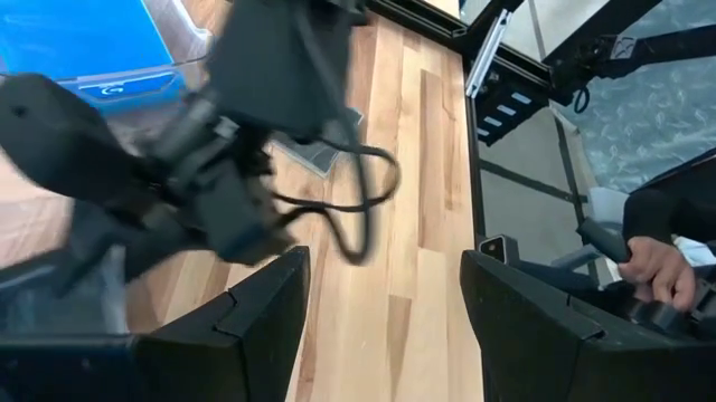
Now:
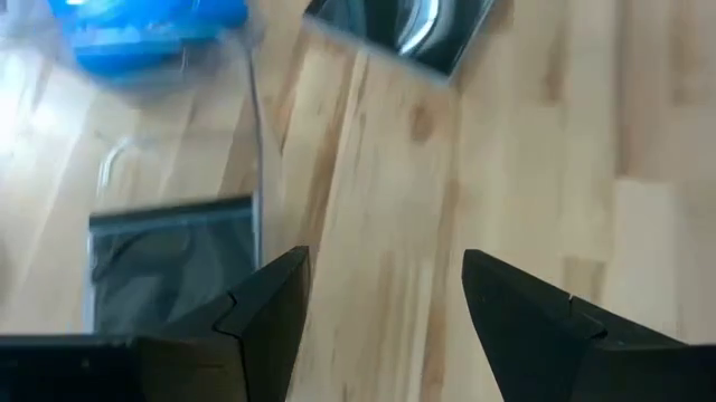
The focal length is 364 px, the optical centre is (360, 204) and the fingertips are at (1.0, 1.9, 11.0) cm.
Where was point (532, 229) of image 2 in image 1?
[371, 275]
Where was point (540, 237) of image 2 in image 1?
[376, 281]
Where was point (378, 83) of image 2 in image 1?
[280, 168]
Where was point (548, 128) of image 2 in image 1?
[383, 213]
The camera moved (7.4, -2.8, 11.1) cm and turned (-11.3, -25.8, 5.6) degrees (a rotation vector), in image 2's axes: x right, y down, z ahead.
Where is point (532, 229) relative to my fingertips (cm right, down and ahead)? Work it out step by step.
Same point in image 1: (371, 275)
Lens distortion: small
Corrected for the turn = (371, 275) rotated by (11.3, 25.8, -5.6) degrees = (552, 195)
Parallax in y = 195 - 229 = -34 px
Pixels from centre = 195 - 204 = -9 px
Depth = (focal length * move down - pixels from centre * move ahead) / parallax = (364 * (-2.8) - (-9) * 11.1) / (-34) = (-1019.2 - (-99.9)) / (-34) = -919.3 / (-34) = 27.0 cm
Right of the camera = (x - centre x) * depth / focal length = (532 - 360) * 27.0 / 364 = 12.8 cm
Down from the camera = (y - centre y) * depth / focal length = (229 - 204) * 27.0 / 364 = 1.9 cm
From the fingertips = (right, down, depth) - fingertips = (12.8, 1.9, 27.0) - (1.0, 1.9, 11.0) = (11.8, 0.0, 16.0) cm
Between the fingers? no
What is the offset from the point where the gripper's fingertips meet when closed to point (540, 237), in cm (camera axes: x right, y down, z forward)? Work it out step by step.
Same point in image 1: (376, 281)
Lens distortion: small
Corrected for the turn = (376, 281) rotated by (11.3, 25.8, -5.6) degrees = (559, 201)
Parallax in y = 201 - 237 = -36 px
Pixels from centre = 201 - 204 = -3 px
Depth = (focal length * move down - pixels from centre * move ahead) / parallax = (364 * (-2.8) - (-3) * 11.1) / (-36) = (-1019.2 - (-33.3)) / (-36) = -985.9 / (-36) = 27.4 cm
Right of the camera: about 13.7 cm
Down from the camera: about 2.5 cm
From the fingertips = (right, down, depth) - fingertips = (13.7, 2.5, 27.4) - (1.0, 1.9, 11.0) = (12.7, 0.6, 16.4) cm
Between the fingers? no
